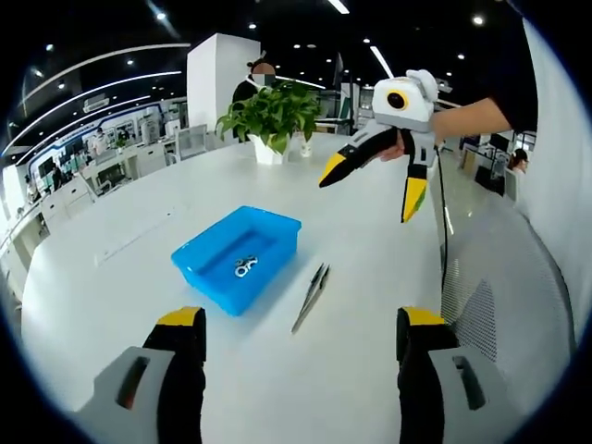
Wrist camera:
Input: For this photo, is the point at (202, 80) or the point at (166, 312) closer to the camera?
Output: point at (166, 312)
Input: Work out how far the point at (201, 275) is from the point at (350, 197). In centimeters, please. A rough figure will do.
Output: 39
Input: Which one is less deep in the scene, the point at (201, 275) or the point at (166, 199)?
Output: point at (201, 275)
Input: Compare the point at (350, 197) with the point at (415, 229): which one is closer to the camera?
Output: point at (415, 229)
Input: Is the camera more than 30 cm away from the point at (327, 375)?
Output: No.
